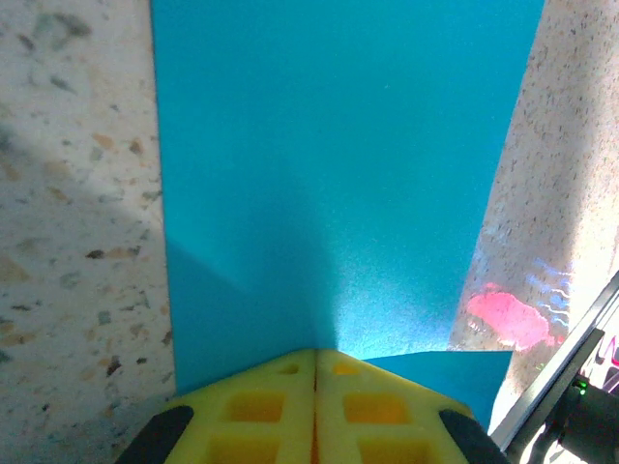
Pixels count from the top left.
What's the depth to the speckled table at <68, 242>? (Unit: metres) approximately 0.051 m
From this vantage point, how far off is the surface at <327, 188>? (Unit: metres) approximately 0.079 m
